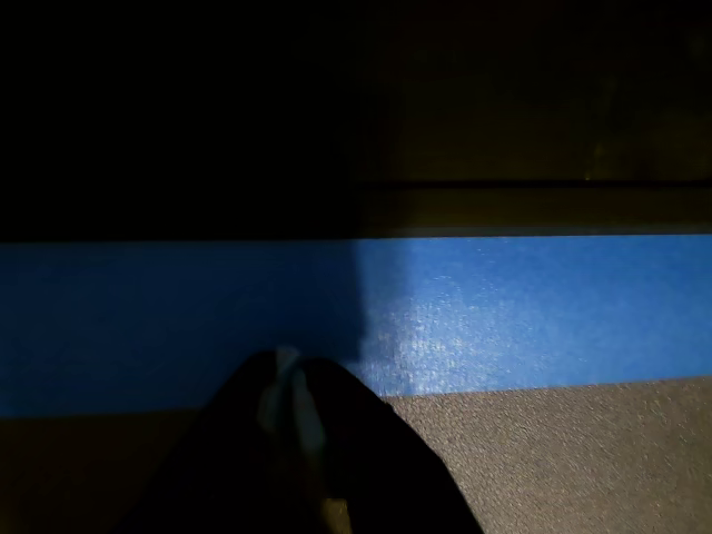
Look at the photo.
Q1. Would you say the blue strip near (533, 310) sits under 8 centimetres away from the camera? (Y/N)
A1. N

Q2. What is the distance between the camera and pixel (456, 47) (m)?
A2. 0.103 metres

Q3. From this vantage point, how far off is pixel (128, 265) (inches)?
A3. 4.2 inches

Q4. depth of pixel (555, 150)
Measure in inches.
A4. 4.3 inches

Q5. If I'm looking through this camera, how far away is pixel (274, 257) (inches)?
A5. 4.3 inches

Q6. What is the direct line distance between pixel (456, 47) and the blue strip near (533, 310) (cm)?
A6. 7.7 centimetres

